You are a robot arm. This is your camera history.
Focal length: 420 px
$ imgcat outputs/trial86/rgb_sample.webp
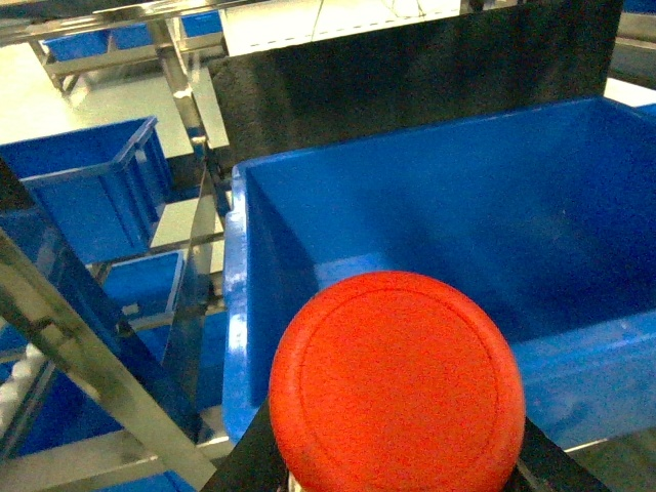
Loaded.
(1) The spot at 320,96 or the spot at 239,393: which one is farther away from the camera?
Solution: Farther: the spot at 320,96
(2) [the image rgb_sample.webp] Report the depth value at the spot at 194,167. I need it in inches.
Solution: Roughly 37.9 inches.
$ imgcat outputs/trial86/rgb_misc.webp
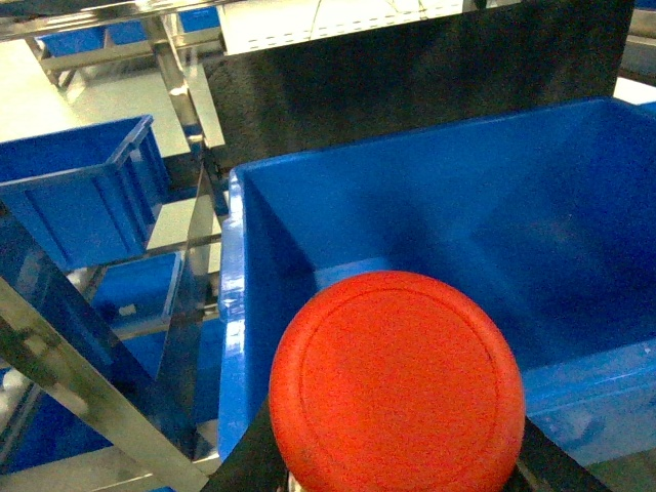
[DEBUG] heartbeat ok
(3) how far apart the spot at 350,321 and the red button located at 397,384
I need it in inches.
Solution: ~0.5 inches
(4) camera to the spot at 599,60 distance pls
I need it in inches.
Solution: That's 19.2 inches.
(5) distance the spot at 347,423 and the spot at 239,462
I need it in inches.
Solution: They're about 0.7 inches apart.
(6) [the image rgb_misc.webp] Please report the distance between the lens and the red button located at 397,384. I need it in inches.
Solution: Roughly 2.6 inches.
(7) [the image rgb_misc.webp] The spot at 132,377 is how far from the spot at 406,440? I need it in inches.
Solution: Close to 11.7 inches.
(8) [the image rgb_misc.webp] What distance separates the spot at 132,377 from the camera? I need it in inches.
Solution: 12.0 inches.
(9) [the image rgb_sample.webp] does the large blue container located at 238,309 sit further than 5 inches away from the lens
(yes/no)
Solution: Yes.
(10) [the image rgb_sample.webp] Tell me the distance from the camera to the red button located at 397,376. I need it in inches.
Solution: It's about 2.6 inches away.
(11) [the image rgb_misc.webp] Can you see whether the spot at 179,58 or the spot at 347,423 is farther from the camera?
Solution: Looks like the spot at 179,58.
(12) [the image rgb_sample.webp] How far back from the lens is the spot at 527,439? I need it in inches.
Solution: 2.6 inches or so.
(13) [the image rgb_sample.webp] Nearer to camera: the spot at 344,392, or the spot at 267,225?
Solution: The spot at 344,392, it seems.
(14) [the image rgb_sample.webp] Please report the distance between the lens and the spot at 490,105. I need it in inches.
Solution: Roughly 20.1 inches from the viewpoint.
